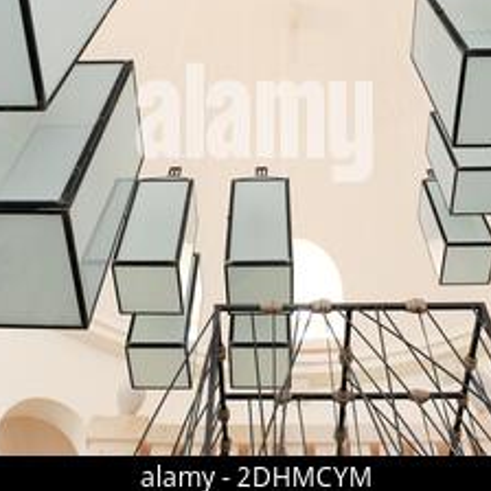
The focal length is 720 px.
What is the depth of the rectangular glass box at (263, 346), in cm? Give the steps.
Opposite edges: (259, 312), (259, 391)
True span ≈ 30.7 cm
Span in the image = 391 - 312 = 79 px
Distance = focal length * true span / span in the image = 720 * 30.7 / 79 = 279.8 cm
